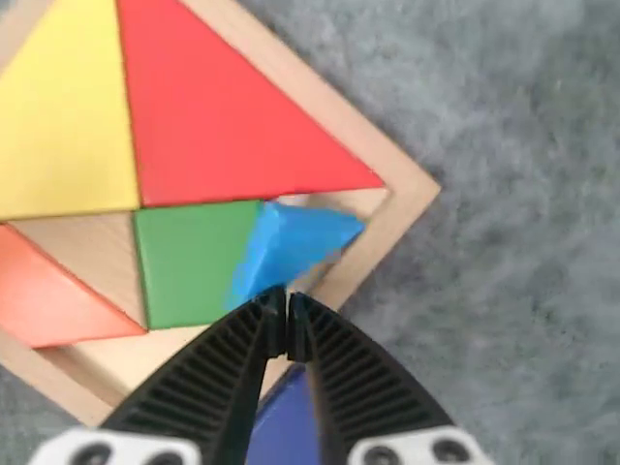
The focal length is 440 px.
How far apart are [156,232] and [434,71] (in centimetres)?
9.4

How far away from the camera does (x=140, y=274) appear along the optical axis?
132 mm

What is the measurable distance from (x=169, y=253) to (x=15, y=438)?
0.079 m

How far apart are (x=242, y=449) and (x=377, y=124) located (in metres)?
0.093

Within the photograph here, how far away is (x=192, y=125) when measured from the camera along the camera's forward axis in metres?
0.123

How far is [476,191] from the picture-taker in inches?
5.29

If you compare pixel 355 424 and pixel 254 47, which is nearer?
pixel 355 424

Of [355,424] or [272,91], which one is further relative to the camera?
[272,91]

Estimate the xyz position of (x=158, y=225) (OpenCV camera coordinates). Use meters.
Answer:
(-0.043, -0.001, 0.129)

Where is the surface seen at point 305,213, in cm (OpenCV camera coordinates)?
(0.0, -0.4, 12.3)

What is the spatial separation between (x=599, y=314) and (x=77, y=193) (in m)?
0.162

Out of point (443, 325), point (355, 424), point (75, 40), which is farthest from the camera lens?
point (443, 325)

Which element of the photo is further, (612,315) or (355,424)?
(612,315)

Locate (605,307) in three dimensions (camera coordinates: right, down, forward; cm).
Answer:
(9.6, 2.6, 14.0)

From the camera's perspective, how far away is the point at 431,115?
13.1 centimetres

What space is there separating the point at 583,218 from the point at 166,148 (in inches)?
4.99

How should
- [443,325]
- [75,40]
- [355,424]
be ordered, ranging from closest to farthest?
[355,424] → [75,40] → [443,325]

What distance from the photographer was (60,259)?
0.130 m

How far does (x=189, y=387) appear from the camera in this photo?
0.288ft

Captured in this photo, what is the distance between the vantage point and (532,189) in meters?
0.134

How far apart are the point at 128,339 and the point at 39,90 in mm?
76

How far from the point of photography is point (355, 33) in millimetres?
128

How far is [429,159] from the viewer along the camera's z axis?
13.3 centimetres
